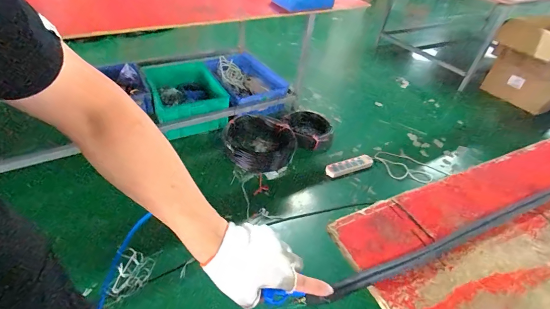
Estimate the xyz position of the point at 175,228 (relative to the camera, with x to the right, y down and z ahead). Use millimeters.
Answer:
(-129, 96, 387)

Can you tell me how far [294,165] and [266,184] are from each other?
0.205m

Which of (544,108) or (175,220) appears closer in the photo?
(175,220)

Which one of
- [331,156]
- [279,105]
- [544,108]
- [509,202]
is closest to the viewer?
[509,202]

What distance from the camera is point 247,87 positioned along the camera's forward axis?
7.075 ft

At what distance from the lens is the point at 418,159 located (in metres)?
1.890

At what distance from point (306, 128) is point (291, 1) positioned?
77.1cm

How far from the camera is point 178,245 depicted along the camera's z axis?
48.66 inches

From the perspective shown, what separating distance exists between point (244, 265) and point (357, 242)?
0.709ft

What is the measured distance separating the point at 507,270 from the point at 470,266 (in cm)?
5.5

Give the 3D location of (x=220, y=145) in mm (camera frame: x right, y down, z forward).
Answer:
(-326, -53, 1751)

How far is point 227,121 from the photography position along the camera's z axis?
1.831 m

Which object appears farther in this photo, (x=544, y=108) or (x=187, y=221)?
(x=544, y=108)

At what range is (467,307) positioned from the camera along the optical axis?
440 mm

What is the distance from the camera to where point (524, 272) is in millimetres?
489

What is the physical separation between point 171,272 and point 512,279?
1072 mm

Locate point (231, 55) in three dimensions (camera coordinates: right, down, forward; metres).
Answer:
(-0.356, -0.790, 2.358)

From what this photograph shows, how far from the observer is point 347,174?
165.8 cm

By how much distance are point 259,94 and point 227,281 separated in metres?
1.701

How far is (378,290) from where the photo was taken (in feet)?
1.456

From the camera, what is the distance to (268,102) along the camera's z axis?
1.951 meters

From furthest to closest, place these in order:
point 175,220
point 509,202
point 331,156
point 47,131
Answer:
1. point 331,156
2. point 509,202
3. point 47,131
4. point 175,220

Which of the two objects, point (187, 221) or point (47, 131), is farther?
point (47, 131)
